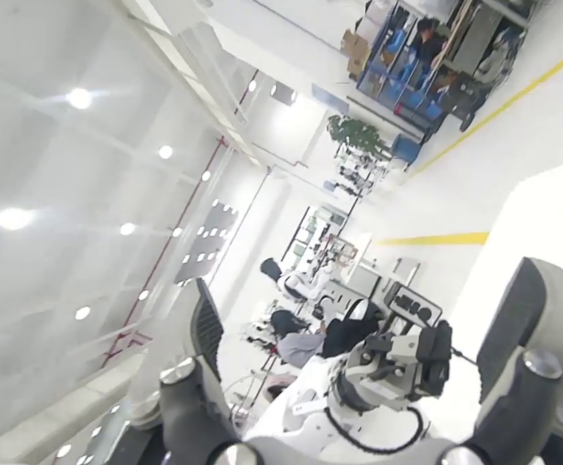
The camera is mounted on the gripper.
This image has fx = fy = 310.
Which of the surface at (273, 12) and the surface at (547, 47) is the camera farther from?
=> surface at (273, 12)
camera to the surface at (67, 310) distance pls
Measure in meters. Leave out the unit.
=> 6.08
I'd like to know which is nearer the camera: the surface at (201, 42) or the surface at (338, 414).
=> surface at (338, 414)
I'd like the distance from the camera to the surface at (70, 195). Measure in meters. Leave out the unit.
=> 5.43
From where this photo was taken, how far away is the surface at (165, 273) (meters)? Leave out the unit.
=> 7.78
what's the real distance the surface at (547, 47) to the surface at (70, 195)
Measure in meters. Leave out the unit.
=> 6.24
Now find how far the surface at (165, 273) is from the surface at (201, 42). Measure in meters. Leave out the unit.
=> 4.77
